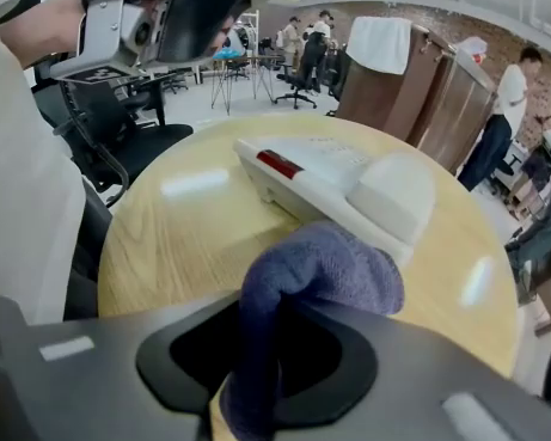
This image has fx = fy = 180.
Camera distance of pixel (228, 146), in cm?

I'd say 26.3 centimeters.

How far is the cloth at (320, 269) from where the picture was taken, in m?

I'd say 0.091 meters.

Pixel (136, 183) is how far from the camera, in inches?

The camera is 7.7 inches from pixel (136, 183).

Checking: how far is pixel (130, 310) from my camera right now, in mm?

I'd estimate 113 millimeters.

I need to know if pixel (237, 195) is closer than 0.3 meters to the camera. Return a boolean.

true

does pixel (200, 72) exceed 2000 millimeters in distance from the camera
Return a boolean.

true

